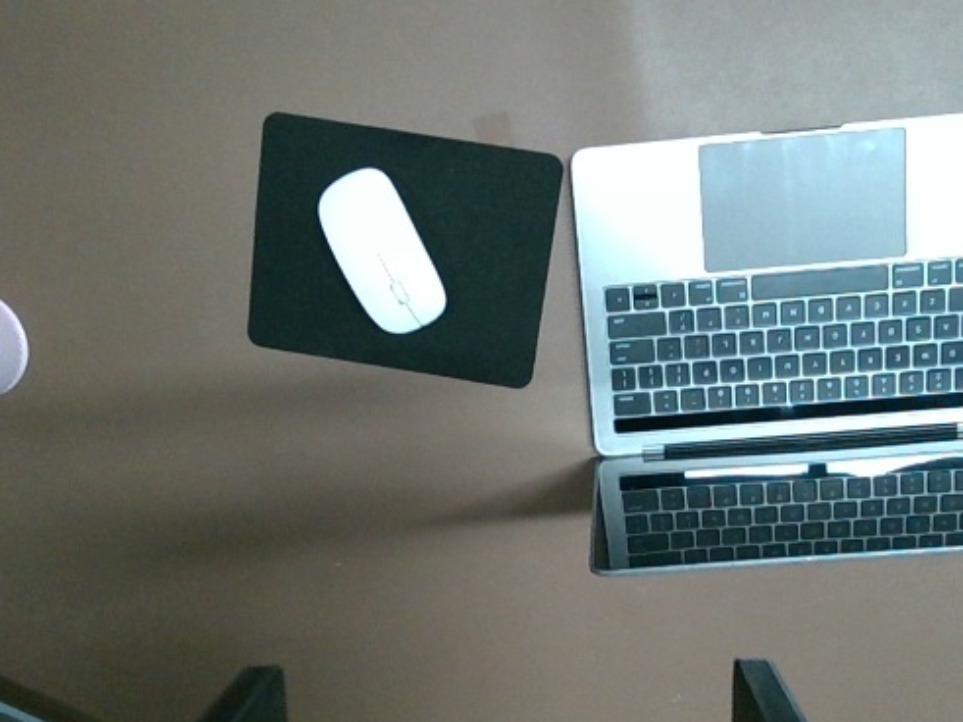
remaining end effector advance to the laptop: 0.361 m
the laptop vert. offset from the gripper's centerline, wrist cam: up by 0.093 m
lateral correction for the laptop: right by 0.175 m
